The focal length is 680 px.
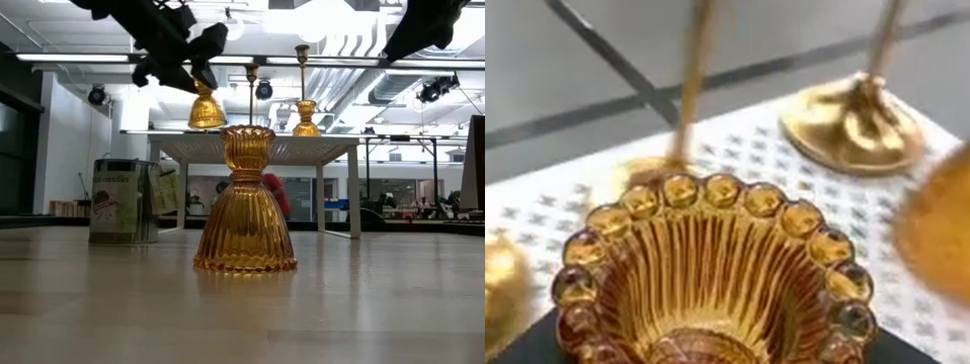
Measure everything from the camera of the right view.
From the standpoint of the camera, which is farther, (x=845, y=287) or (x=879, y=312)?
(x=879, y=312)

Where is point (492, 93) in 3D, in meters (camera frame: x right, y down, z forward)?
(-0.728, -0.275, 2.035)

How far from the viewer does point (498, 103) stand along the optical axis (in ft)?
6.563

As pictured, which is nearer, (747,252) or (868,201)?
(747,252)

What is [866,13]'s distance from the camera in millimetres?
2911

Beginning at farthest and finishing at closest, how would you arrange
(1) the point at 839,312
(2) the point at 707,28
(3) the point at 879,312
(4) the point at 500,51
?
1. (4) the point at 500,51
2. (3) the point at 879,312
3. (2) the point at 707,28
4. (1) the point at 839,312

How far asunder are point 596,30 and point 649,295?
246.4 centimetres

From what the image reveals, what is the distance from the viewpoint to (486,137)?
1.862 metres

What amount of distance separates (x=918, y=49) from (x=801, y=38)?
0.452 meters

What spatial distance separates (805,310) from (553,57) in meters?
2.294

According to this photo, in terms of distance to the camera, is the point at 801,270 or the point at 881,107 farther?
the point at 881,107

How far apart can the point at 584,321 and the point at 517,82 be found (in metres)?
2.150

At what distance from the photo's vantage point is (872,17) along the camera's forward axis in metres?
2.882

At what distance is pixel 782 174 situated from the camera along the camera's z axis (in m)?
0.307

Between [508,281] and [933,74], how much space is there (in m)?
2.521

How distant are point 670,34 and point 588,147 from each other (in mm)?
763

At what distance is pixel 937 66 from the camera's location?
2636 millimetres

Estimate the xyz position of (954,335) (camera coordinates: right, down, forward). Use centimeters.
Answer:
(8.0, 5.5, 25.0)

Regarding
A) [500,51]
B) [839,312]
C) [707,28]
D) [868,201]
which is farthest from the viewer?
[500,51]

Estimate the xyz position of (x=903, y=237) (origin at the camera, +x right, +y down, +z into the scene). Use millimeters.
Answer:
(69, 22, 278)

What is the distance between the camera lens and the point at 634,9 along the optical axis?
2.627m

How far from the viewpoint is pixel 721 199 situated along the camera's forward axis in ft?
0.299

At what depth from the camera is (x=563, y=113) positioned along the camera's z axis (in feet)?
6.582
